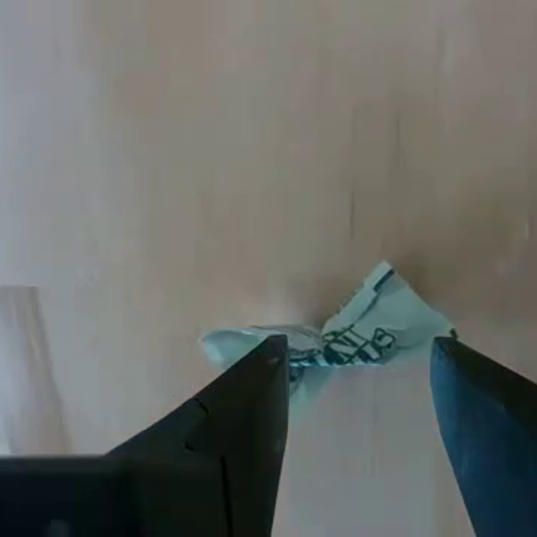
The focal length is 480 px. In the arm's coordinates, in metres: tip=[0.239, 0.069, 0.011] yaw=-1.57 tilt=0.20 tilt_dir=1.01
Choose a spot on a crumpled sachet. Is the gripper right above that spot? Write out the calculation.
Crumpled sachet: pixel (349, 331)
Going straight down, the gripper lands at: (363, 350)
Gap right in the image ≈ -0.003 m
Gap up in the image ≈ 0.005 m
Image right, in the arm's axes = (cos(yaw), sin(yaw)) = (cos(-1.57), sin(-1.57)) = (0.001, -1.000)
Image up, in the arm's axes = (-sin(yaw), cos(yaw)) = (1.000, 0.001)
Move = gap right × image right + gap up × image up = -0.003 × (0.001, -1.000) + 0.005 × (1.000, 0.001) = (0.005, 0.003) m
New position = tip + move = (0.239, 0.069) + (0.005, 0.003) = (0.244, 0.072) m
Length of the move = √(0.005² + 0.003²) = 0.006 m
Lined up (within 0.02 m)? 0.006 < 0.02, so yes
